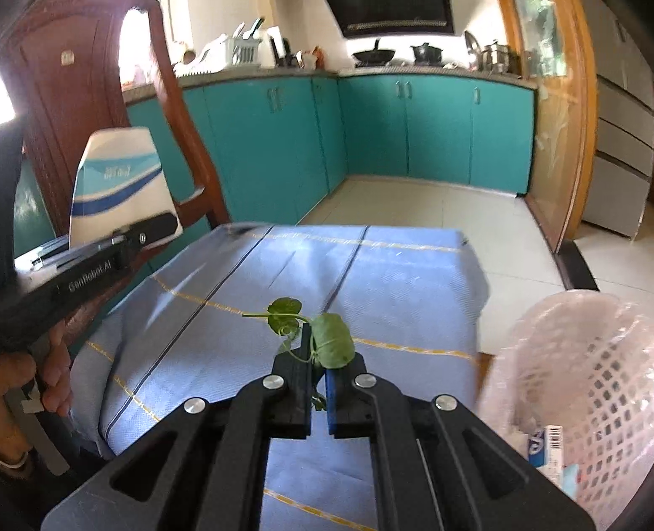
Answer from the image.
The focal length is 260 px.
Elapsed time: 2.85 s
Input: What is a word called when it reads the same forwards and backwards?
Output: A word that reads the same both ways is called a palindrome.
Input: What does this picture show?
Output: A gripper reaches toward a small green sprig above a blue covered surface, with a kitchen with teal cabinets in the background.
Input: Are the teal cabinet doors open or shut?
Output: Shut
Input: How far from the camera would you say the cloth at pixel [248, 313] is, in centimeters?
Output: The depth is 28.3 cm.
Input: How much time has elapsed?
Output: The elapsed time is 2.85 s.
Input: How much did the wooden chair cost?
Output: Can't tell from the photo
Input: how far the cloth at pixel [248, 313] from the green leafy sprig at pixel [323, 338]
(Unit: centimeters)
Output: I get 20.5 cm.
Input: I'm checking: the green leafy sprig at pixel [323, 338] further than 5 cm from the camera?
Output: Yes
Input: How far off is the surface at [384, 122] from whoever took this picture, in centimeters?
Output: Around 144.2 cm.
